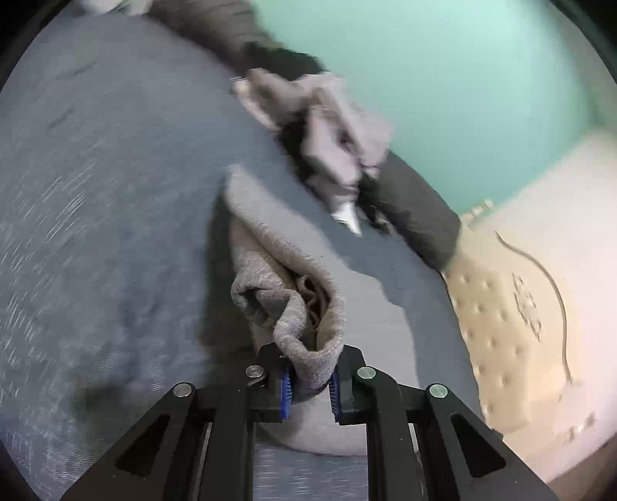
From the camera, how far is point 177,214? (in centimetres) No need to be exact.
Somewhere near 20 cm.

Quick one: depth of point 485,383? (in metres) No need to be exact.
Around 0.72 m.

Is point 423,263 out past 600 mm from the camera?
Yep.

